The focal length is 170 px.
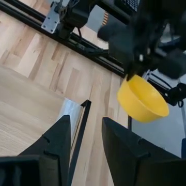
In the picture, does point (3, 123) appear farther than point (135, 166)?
Yes

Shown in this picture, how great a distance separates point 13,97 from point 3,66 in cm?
7.2

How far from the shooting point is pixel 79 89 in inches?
23.86

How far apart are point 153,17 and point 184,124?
86.43 inches

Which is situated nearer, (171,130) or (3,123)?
(3,123)

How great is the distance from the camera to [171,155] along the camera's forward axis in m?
0.064

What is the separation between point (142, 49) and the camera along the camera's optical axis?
29.3cm

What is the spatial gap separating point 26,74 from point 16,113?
237 mm

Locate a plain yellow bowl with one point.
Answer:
[141,98]

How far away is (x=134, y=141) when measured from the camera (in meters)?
0.074

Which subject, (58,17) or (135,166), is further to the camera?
(58,17)

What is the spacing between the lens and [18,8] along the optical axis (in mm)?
594

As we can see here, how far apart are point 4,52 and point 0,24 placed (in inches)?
4.61

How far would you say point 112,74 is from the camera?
2.430ft

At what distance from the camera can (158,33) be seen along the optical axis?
29.9 centimetres

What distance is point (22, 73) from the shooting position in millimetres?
504

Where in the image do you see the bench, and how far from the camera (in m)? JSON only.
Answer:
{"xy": [36, 57], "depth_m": 0.558}

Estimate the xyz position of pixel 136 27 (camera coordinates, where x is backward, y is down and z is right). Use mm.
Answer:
(-302, -115, 74)

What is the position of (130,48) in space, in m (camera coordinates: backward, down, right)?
(-0.283, -0.073, 0.061)
